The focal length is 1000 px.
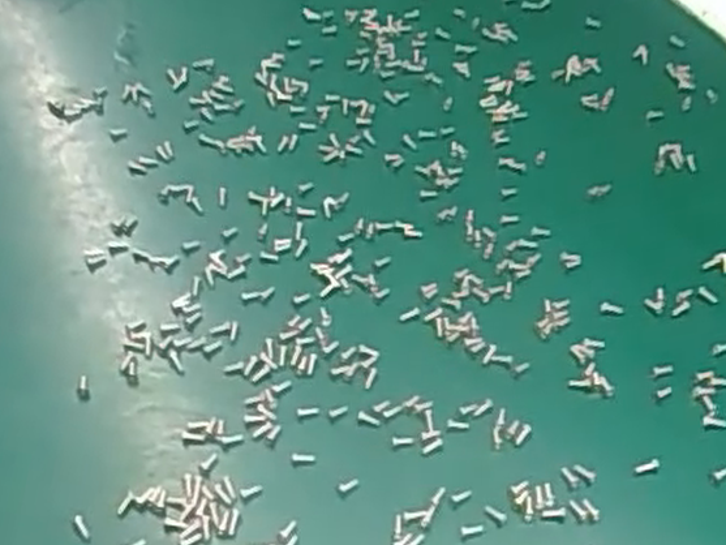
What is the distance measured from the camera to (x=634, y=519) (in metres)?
0.182

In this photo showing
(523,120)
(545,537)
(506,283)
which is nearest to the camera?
(545,537)

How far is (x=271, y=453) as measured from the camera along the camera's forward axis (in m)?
0.193

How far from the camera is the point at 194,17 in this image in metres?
0.298

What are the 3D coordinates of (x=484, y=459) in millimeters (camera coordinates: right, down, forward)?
(23, 35, 189)

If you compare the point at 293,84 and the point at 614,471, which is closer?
the point at 614,471

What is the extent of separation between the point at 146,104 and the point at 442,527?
14.0cm

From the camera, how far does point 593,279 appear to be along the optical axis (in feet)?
0.717

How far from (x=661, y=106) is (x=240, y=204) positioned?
113 mm

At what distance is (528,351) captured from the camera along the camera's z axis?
20.7 cm

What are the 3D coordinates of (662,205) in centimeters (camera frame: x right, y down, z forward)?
(7.1, -1.6, 23.5)

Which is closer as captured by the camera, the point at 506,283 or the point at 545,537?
the point at 545,537

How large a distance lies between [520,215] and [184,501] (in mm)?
100

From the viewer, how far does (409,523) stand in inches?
7.11

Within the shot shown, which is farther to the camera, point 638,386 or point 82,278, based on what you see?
point 82,278

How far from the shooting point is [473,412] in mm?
196

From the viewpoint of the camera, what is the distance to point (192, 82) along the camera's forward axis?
267 millimetres

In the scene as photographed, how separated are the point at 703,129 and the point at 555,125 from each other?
0.120 ft

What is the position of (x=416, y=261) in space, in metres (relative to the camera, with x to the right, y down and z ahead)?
(0.012, -0.003, 0.224)

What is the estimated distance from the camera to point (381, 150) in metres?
0.246

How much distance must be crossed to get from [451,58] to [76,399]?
0.137 metres

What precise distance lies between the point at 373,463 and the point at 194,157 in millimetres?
98

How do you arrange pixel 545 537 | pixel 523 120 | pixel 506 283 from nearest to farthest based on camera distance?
pixel 545 537 < pixel 506 283 < pixel 523 120
